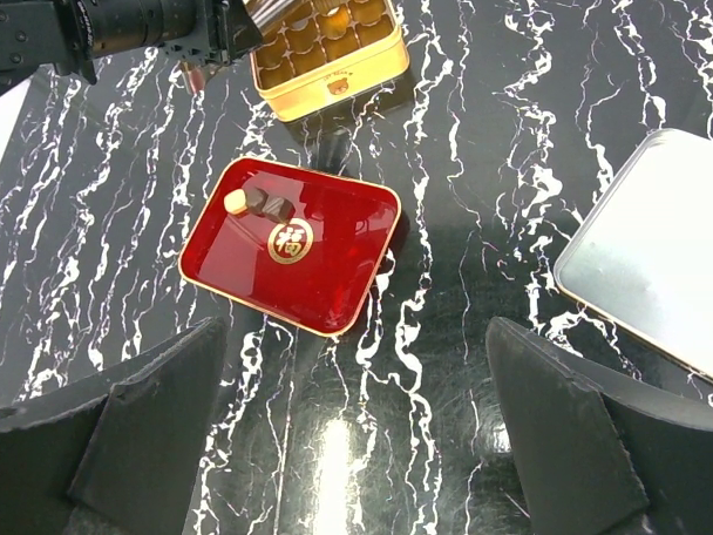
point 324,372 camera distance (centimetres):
45.6
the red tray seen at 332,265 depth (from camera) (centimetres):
49.2
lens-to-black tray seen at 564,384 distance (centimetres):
Not visible
